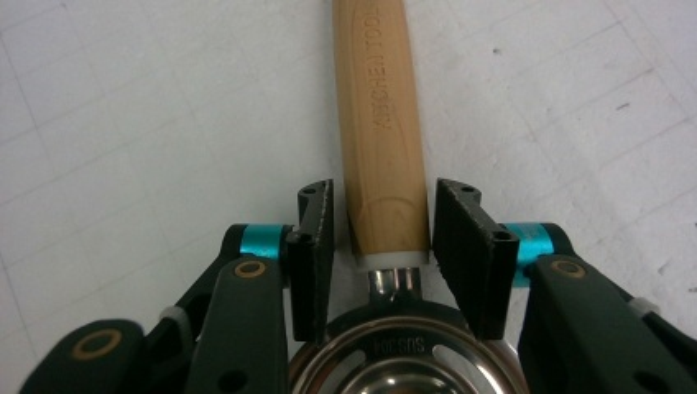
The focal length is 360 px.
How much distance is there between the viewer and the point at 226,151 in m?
0.117

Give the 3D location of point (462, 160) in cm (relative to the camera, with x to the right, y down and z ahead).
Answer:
(3.7, -1.2, 11.6)

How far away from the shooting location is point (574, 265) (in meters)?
0.068

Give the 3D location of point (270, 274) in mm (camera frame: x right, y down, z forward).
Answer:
(-15, 15, 67)

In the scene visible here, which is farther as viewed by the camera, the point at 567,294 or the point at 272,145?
the point at 272,145

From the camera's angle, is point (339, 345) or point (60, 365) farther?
point (339, 345)

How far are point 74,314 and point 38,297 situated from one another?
0.013m

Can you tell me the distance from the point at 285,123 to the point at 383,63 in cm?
3.7

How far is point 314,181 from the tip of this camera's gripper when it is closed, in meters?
0.024

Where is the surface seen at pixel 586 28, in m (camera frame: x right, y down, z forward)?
(0.083, -0.059, 0.123)

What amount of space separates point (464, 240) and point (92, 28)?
0.142 meters

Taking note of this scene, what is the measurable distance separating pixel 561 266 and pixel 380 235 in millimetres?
39

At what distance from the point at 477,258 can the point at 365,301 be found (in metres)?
0.040

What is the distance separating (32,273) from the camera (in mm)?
112

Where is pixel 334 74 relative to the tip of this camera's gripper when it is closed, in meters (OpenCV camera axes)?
(-0.014, -0.050, 0.009)

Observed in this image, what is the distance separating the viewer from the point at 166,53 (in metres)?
0.123

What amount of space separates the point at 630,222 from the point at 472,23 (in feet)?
0.274

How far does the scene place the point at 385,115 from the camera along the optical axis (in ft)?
0.351

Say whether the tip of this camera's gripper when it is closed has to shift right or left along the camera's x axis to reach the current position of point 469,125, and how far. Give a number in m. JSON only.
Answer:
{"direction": "right", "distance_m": 0.031}

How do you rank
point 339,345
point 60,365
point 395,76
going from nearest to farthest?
point 60,365, point 339,345, point 395,76

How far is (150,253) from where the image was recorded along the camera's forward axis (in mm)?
113

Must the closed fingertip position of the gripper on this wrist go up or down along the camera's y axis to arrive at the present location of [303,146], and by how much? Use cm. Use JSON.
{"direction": "up", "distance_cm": 2.5}

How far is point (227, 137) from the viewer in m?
0.118

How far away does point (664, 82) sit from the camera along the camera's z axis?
0.393 feet

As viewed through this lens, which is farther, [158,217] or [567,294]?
[158,217]

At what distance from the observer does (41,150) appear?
0.118 m

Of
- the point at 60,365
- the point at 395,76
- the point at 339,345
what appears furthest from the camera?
the point at 395,76
